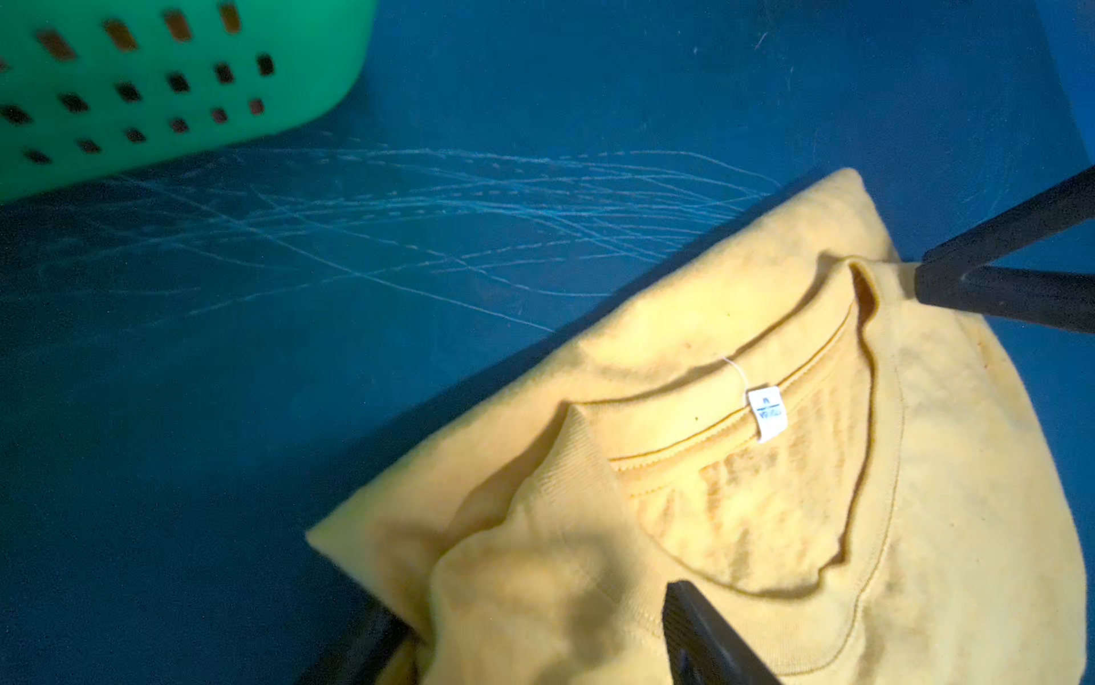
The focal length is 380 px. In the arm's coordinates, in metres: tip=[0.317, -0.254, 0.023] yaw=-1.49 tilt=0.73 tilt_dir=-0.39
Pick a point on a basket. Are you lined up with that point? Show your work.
Basket: at (134, 81)
Spot straight below the gripper: (543, 572)
Error right in the image ≈ -0.084 m
Error up in the image ≈ 0.091 m
Image right, in the arm's axes = (cos(yaw), sin(yaw)) = (cos(-1.49), sin(-1.49)) = (0.081, -0.997)
Image up, in the arm's axes = (-sin(yaw), cos(yaw)) = (0.997, 0.081)
Move = error right · image right + error up · image up = -0.084 · (0.081, -0.997) + 0.091 · (0.997, 0.081) = (0.084, 0.091) m
Target = tip + move = (0.317, -0.254) + (0.084, 0.091) = (0.401, -0.163) m
Length of the move = √(0.084² + 0.091²) = 0.124 m
Lined up (within 0.02 m)? 0.124 ≥ 0.02, so no
